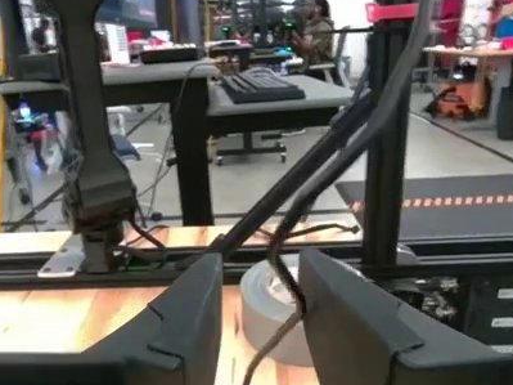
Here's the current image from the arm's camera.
How far is the grey tape roll located at 268,308 displaced sideways from the gripper fingers?
Options: right: 3 cm | left: 3 cm
Answer: right: 3 cm
vertical distance from gripper axis to the grey tape roll located at 268,308 (end-effector frame)?
Options: up: 19 cm | down: 19 cm
Answer: down: 19 cm
How far forward must the end effector still travel before its fingertips come level with the grey tape roll located at 268,308?
Options: 26 cm | 15 cm
Answer: 26 cm
